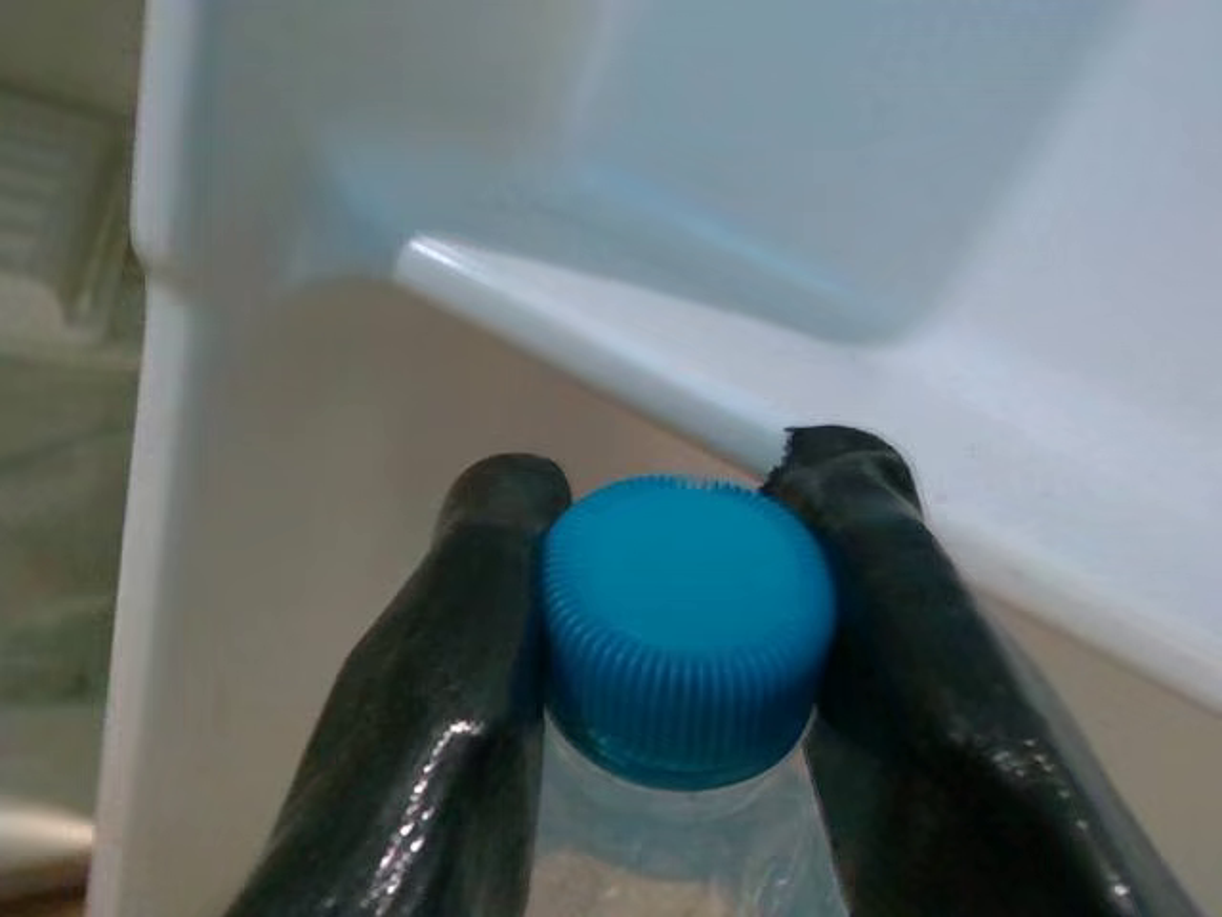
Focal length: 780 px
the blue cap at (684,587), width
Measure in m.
I'd say 0.025 metres.
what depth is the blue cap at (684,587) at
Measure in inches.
The blue cap at (684,587) sits about 2.8 inches away.
